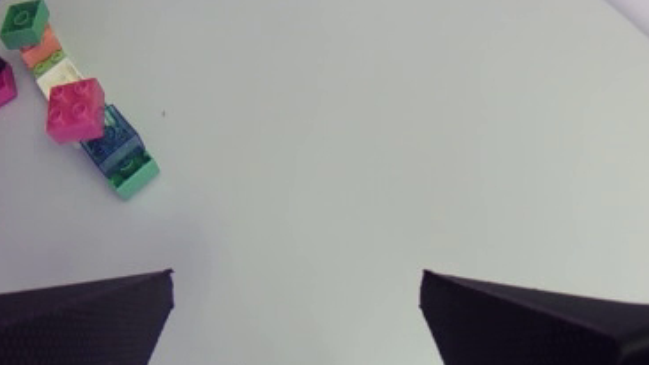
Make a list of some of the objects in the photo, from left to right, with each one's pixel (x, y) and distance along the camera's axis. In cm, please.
1. orange toy block: [50, 43]; 26.0 cm
2. pink toy block: [75, 108]; 19.8 cm
3. green toy block: [132, 176]; 23.4 cm

